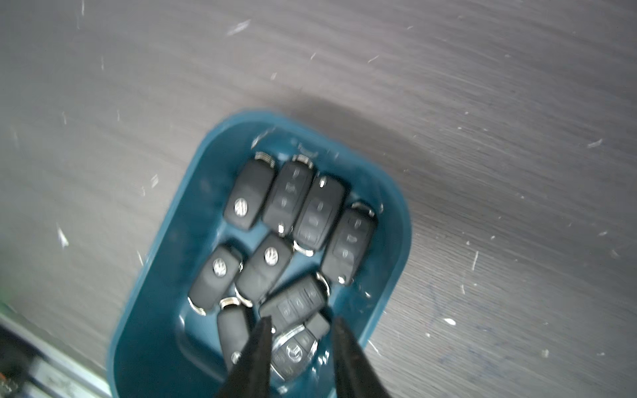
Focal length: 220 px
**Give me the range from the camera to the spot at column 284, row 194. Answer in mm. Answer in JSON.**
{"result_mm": 196}

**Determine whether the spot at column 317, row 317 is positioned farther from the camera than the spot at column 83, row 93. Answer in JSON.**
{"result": false}

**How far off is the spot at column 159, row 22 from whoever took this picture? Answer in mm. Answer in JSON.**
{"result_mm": 241}

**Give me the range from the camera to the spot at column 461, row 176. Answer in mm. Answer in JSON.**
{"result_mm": 202}

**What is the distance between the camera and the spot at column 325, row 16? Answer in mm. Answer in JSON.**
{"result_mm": 217}

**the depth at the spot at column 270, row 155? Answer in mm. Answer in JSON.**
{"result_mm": 207}

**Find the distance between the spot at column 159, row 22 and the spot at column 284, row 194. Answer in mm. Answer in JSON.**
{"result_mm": 229}

